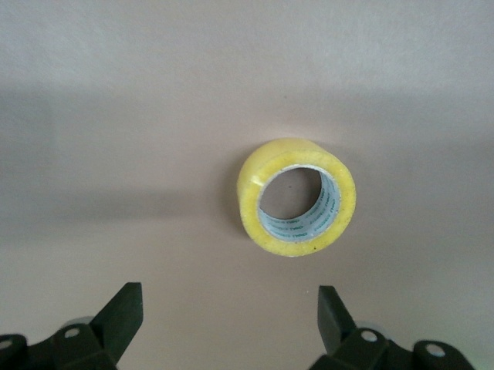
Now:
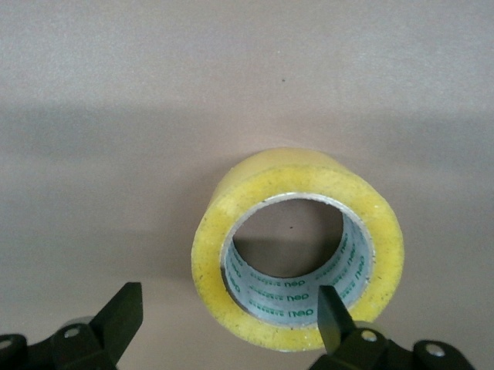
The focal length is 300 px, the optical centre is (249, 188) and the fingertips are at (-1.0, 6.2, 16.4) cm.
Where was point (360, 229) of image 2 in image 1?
[333, 183]
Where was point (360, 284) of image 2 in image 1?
[333, 214]
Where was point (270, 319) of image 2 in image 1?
[283, 238]
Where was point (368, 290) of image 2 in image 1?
[337, 217]
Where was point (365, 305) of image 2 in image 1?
[336, 226]
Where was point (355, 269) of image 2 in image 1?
[330, 207]
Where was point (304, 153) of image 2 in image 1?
[300, 141]
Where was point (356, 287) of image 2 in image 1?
[331, 217]
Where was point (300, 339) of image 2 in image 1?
[300, 248]
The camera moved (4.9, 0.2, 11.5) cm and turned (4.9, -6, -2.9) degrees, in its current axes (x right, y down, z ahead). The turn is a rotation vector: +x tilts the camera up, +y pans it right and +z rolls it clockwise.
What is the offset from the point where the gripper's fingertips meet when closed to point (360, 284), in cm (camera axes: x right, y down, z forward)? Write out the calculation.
In image 1: (333, 214)
Lens distortion: small
Corrected for the turn = (333, 214) rotated by (-4.9, 6, 2.9) degrees = (367, 247)
Disparity in y = 247 − 284 = -37 px
Pixels from centre = 247 − 188 = 59 px
Depth = (focal length × move down − pixels from centre × move ahead) ÷ disparity = (300 × 0.2 − 59 × 11.5) ÷ (-37) = (60 − 678.5) ÷ (-37) = -618.5 ÷ (-37) = 16.7 cm
Right of the camera = (x − centre x) × depth ÷ focal length = (360 − 249) × 16.7 ÷ 300 = 6.2 cm
Down from the camera = (y − centre y) × depth ÷ focal length = (284 − 188) × 16.7 ÷ 300 = 5.3 cm
From the fingertips = (right, down, depth) − fingertips = (6.2, 5.3, 16.7) − (-1.0, 6.2, 16.4) = (7.2, -0.9, 0.3) cm
Between the fingers? no
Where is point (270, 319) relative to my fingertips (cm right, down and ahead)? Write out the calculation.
In image 1: (283, 238)
Lens distortion: small
Corrected for the turn = (283, 238) rotated by (-4.9, 6, 2.9) degrees = (313, 268)
Disparity in y = 268 − 319 = -51 px
Pixels from centre = 268 − 188 = 80 px
Depth = (focal length × move down − pixels from centre × move ahead) ÷ disparity = (300 × 0.2 − 80 × 11.5) ÷ (-51) = (60 − 920) ÷ (-51) = -860 ÷ (-51) = 16.9 cm
Right of the camera = (x − centre x) × depth ÷ focal length = (270 − 249) × 16.9 ÷ 300 = 1.2 cm
Down from the camera = (y − centre y) × depth ÷ focal length = (319 − 188) × 16.9 ÷ 300 = 7.4 cm
From the fingertips = (right, down, depth) − fingertips = (1.2, 7.4, 16.9) − (-1.0, 6.2, 16.4) = (2.2, 1.2, 0.5) cm
Between the fingers? maybe
